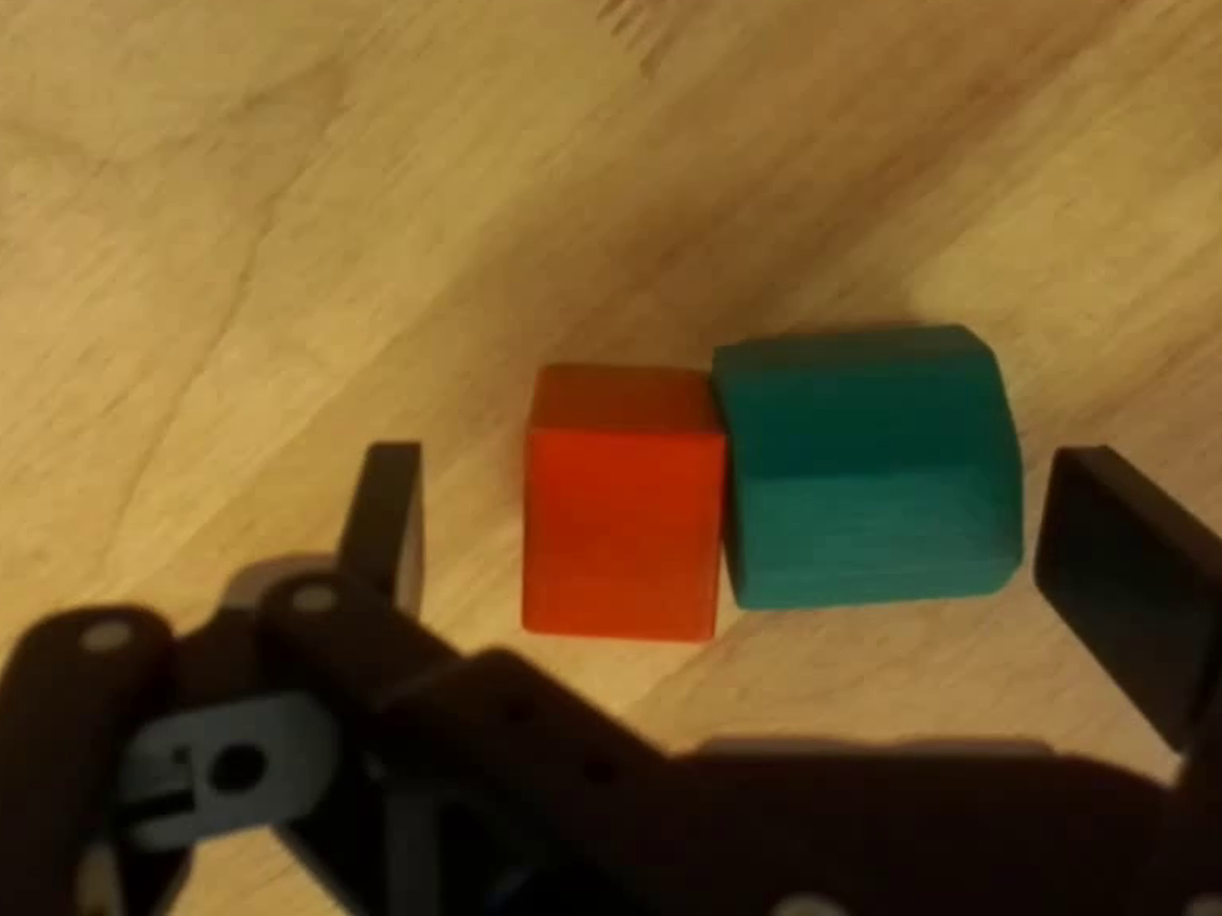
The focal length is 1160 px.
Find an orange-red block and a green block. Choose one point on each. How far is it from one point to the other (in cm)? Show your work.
Orange-red block: at (625, 474), depth ≈ 16.0 cm
Green block: at (870, 427), depth ≈ 15.8 cm
Difference in the image plane ≈ 3.4 cm
Depth difference = 16.0 - 15.8 = 0.2 cm
Distance = √(difference in the image plane² + depth difference²) = √(3.4² + 0.2²) = 3.4 cm
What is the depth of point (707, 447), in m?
0.158
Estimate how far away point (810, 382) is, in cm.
16.4
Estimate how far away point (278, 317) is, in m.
0.194
